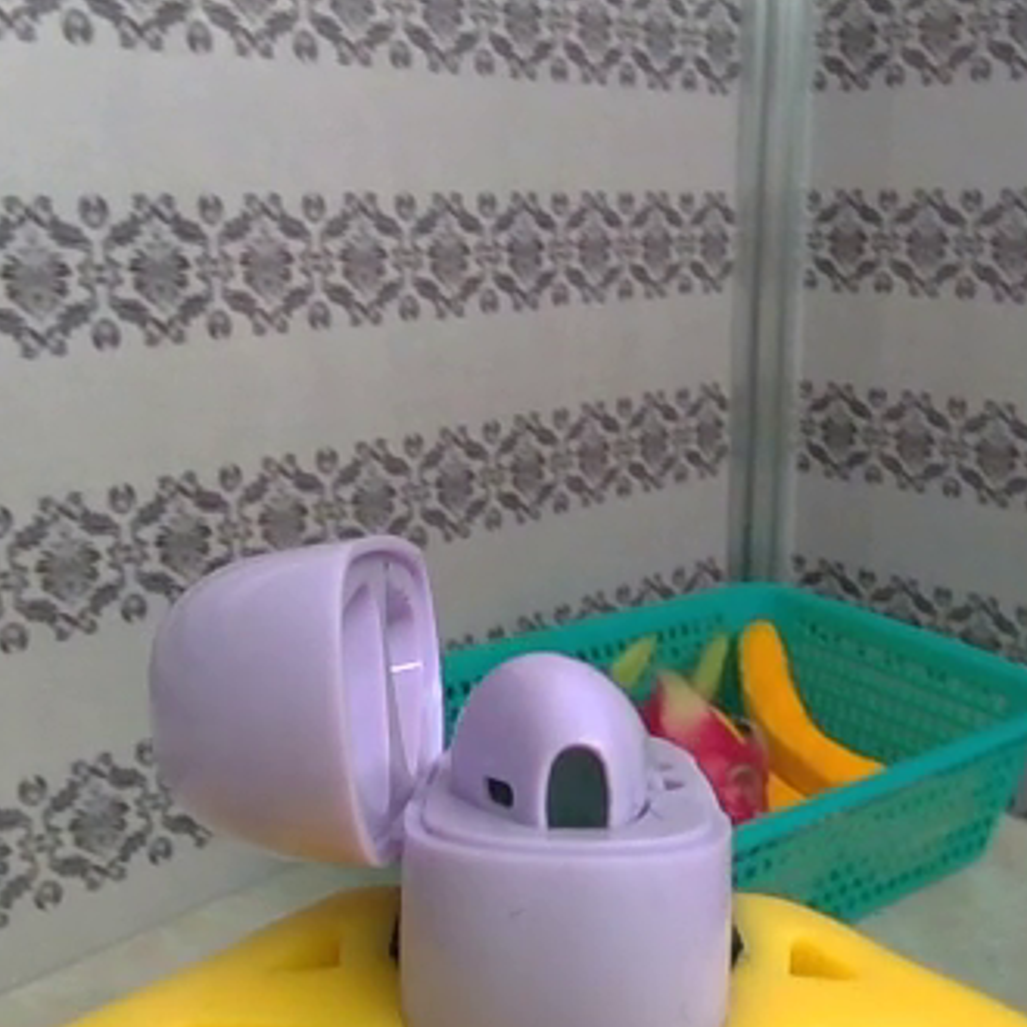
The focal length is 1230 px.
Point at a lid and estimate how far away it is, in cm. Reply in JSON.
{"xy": [297, 683], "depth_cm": 7.3}
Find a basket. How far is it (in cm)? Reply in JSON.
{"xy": [944, 714], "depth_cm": 72.4}
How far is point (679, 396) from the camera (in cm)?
87.0
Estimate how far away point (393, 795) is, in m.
0.08
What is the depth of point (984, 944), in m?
0.62
